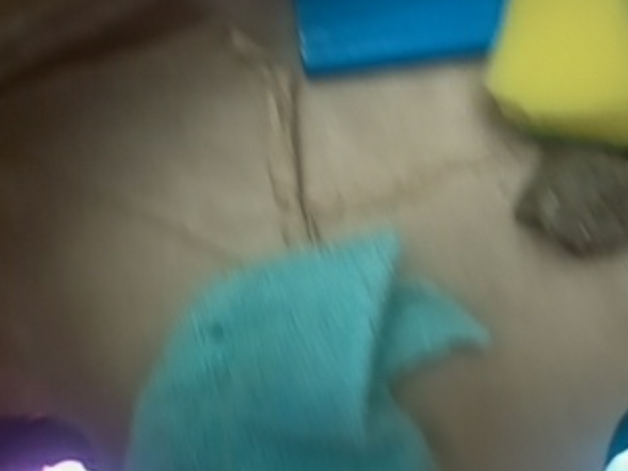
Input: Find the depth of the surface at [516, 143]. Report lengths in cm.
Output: 19.3 cm
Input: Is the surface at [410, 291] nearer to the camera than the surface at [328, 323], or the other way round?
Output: the surface at [328, 323]
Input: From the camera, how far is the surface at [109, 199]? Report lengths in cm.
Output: 19.7 cm
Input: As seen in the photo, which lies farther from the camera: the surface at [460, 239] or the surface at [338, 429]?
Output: the surface at [460, 239]
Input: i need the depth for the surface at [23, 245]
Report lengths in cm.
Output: 19.7 cm
